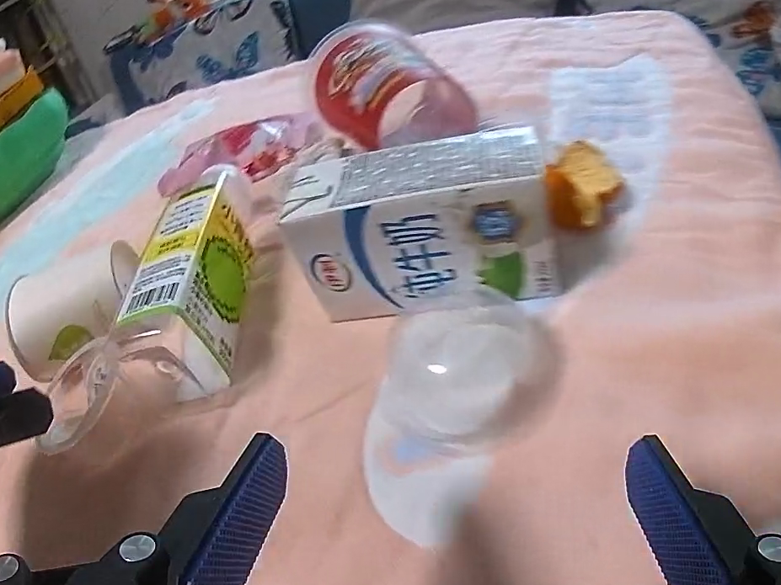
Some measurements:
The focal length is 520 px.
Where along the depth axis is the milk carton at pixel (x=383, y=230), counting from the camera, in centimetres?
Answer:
around 19.9 centimetres
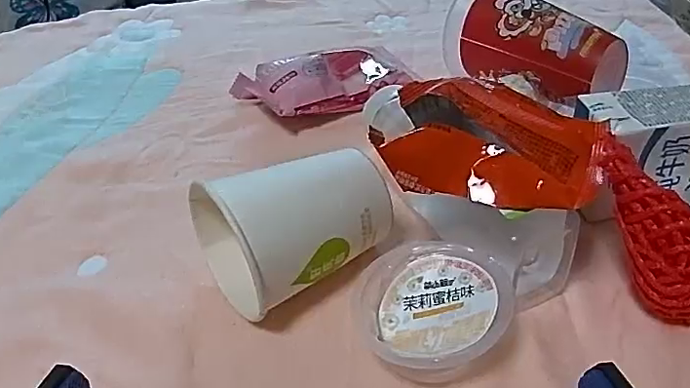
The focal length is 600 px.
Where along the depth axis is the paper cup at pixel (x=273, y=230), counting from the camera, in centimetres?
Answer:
around 26.2 centimetres
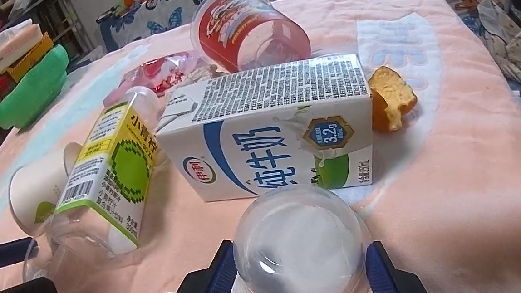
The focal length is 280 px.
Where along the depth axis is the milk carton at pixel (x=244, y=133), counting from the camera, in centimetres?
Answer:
around 12.7 centimetres
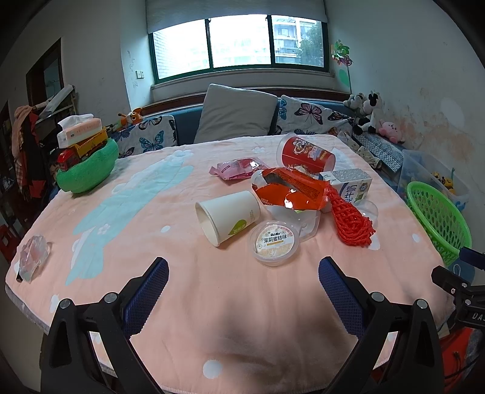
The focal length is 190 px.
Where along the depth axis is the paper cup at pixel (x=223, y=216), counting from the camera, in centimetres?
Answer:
around 25.5 centimetres
